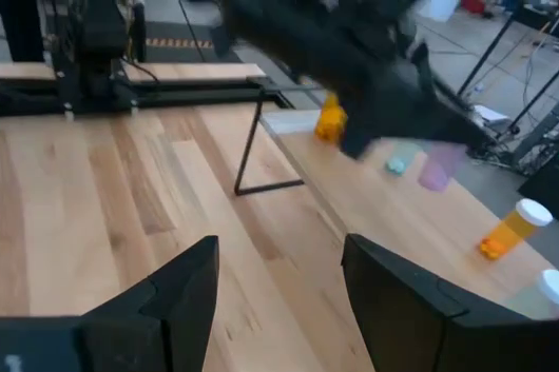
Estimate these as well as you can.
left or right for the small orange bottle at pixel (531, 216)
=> Right.
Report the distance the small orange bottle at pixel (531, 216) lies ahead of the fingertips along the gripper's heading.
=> 16.9 centimetres.
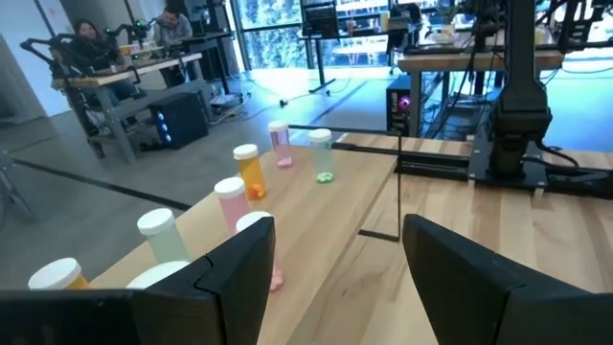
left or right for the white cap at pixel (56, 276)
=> Left.
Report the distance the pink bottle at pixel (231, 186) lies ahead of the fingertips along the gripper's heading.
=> 16.2 centimetres.
